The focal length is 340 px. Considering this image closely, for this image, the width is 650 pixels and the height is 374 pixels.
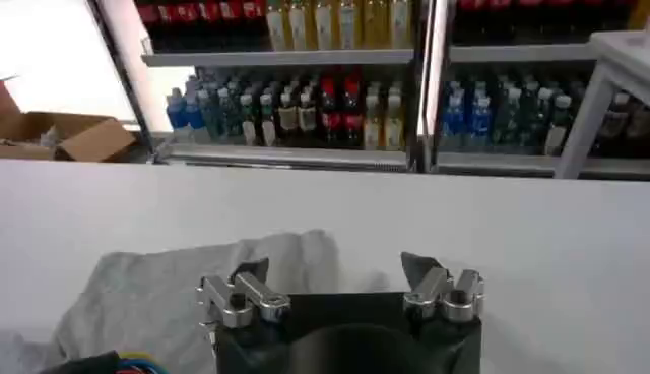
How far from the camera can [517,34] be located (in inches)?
35.33

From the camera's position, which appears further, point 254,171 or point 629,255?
point 254,171

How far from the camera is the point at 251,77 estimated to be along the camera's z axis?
128.0cm

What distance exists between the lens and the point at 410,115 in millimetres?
1040

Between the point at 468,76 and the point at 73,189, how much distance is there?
3.706 ft

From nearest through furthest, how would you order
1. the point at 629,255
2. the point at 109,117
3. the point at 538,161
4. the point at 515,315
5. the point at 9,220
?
the point at 515,315
the point at 629,255
the point at 9,220
the point at 538,161
the point at 109,117

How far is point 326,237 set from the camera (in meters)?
0.266

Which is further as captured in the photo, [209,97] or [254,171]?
[209,97]

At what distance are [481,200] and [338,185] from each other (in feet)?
0.417

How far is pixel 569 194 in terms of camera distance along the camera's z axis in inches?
11.36

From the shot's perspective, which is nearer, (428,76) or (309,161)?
(428,76)

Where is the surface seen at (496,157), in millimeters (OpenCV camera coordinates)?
(520, -113, 1042)

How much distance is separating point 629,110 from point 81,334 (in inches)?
49.95

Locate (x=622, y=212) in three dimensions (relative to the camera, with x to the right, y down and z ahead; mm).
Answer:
(234, 16, 266)

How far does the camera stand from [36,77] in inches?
80.74

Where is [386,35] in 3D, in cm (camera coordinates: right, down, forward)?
(16.3, -44.9, 95.2)

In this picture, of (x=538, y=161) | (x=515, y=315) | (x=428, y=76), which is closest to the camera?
(x=515, y=315)

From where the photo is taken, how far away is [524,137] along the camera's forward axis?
1.025 m

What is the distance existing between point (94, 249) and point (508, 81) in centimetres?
112.9

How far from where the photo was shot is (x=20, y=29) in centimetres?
188.1

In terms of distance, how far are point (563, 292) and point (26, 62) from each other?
2.783 meters

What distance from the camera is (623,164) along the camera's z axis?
95.9 centimetres

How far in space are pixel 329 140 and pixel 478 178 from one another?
0.871 m
